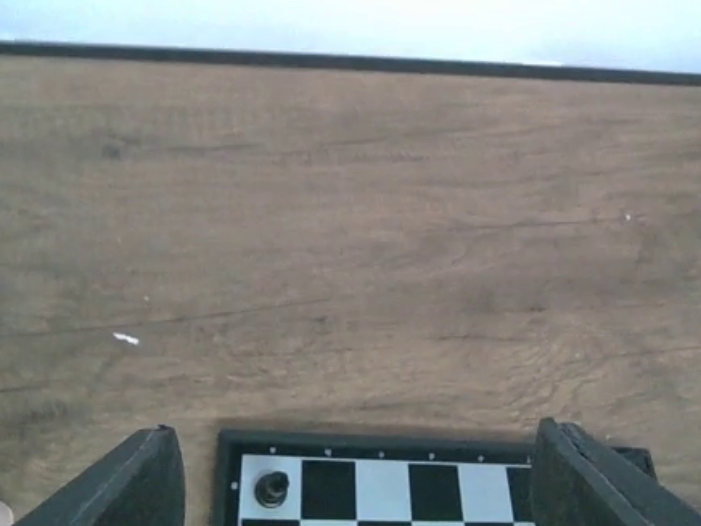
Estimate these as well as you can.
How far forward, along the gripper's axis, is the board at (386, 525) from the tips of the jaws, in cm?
17.5 cm from the fingertips.
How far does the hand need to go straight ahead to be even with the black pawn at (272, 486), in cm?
Looks like 17.8 cm.
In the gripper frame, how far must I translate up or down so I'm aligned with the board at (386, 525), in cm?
The gripper should go 22.0 cm down.
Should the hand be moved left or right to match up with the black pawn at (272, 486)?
left
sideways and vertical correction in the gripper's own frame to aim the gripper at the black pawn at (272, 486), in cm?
It's 4.5 cm left and 19.4 cm down.
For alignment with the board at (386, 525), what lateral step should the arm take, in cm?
Approximately 1.7 cm right.
